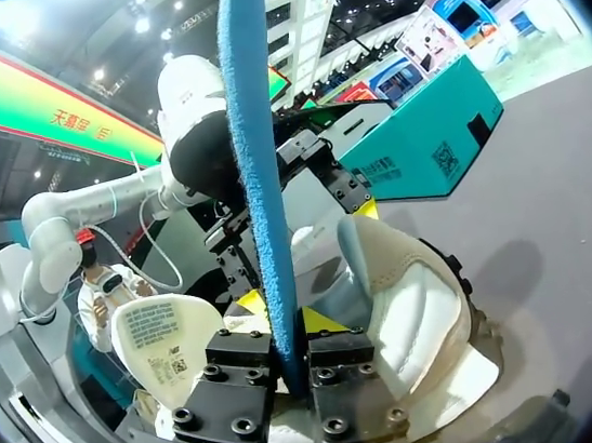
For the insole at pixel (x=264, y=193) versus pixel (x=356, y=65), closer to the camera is the insole at pixel (x=264, y=193).
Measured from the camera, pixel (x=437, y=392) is seven centimetres away.
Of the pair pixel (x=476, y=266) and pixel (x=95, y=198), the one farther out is pixel (x=95, y=198).
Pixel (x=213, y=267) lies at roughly two hundred fifty-two centimetres from the camera.
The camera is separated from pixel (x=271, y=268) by seven centimetres.
